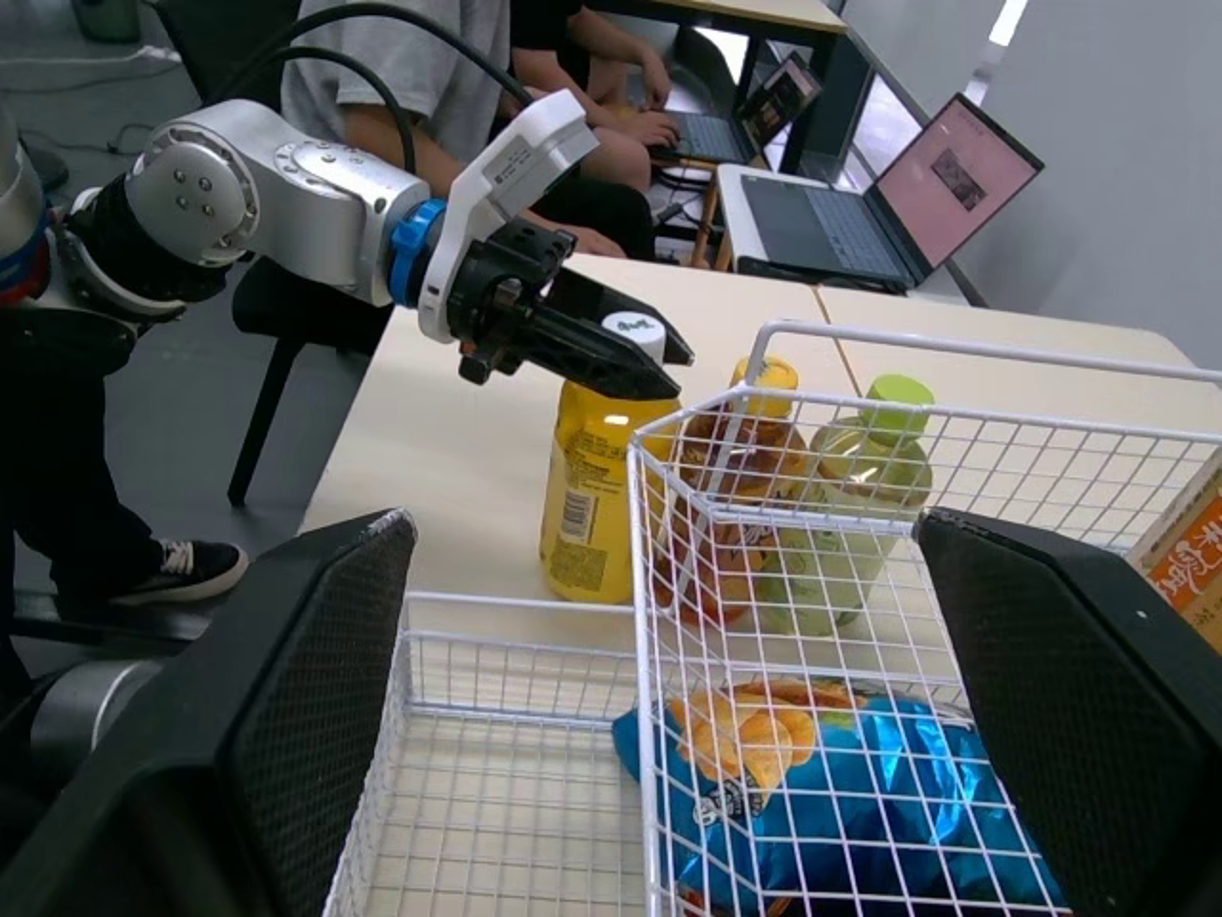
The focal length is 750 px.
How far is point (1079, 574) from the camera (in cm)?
7.3
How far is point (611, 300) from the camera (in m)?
0.358
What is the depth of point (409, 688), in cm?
36.2
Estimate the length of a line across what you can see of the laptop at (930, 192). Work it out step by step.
Actual size ~ 36.2 cm
Edge pixels: (769, 256), (1030, 154)
Apparent size = sqrt((1030 - 769)**2 + (256 - 154)**2) = 280 px
